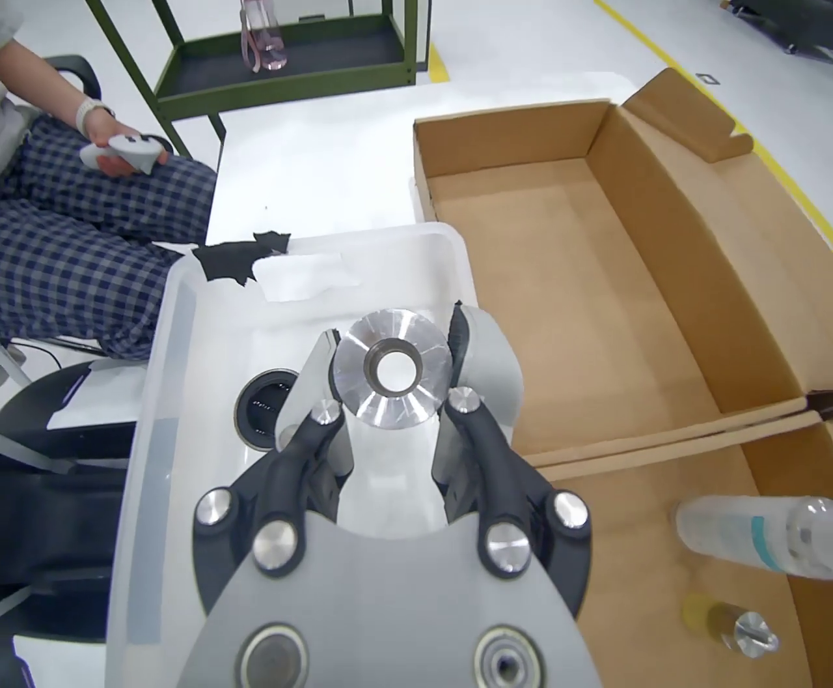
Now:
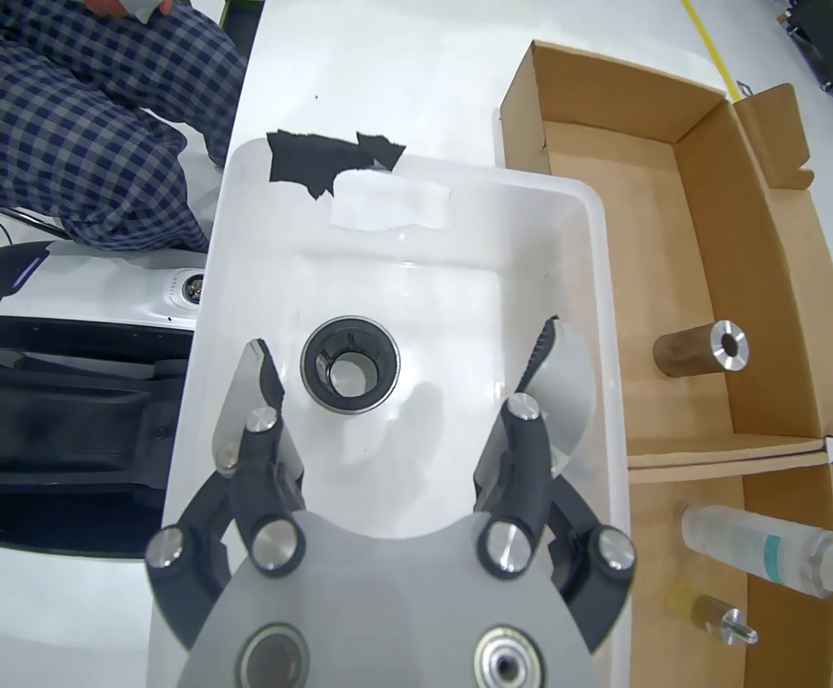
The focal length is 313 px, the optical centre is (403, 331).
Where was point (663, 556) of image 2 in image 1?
[663, 565]
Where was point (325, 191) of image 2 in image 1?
[248, 279]
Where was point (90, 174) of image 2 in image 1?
[114, 301]
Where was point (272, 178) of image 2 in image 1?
[208, 279]
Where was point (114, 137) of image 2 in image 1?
[130, 269]
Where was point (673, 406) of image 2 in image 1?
[637, 399]
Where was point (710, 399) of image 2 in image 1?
[683, 384]
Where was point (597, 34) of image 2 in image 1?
[499, 88]
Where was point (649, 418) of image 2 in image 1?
[611, 416]
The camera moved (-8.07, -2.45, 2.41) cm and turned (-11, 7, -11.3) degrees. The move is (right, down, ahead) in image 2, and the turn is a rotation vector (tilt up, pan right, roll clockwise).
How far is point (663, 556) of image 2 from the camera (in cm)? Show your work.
Same point in image 1: (663, 565)
Lens distortion: too large to triangulate
Estimated depth: about 22.2 cm
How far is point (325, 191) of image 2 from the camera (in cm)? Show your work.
Same point in image 1: (248, 279)
Lens distortion: small
With the camera's turn undone = (248, 279) rotated by (11, -7, 11.3) degrees = (207, 170)
Disparity in x = 207 - 325 = -118 px
Pixels from centre = 207 - 403 = -196 px
Depth = (focal length * move right - pixels from centre * move ahead) / disparity = (313 * (-8.07) - (-196) * 2.41) / (-118) = (-2525.91 - (-472.36)) / (-118) = -2053.55 / (-118) = 17.4 cm
